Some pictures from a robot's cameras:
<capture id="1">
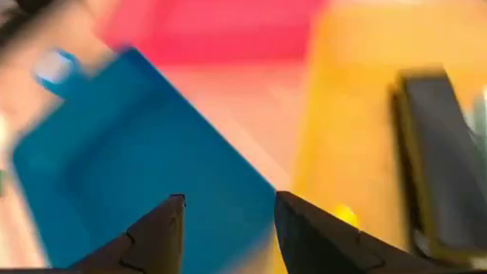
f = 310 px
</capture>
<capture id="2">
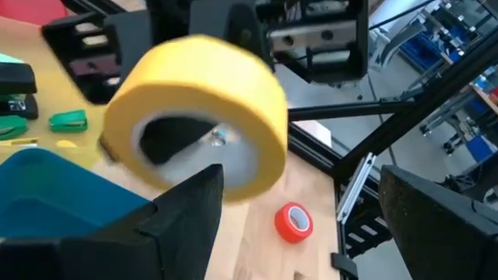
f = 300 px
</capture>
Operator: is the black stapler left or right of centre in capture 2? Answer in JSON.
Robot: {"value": "left"}
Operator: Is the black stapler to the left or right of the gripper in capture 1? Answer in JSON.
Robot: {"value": "right"}
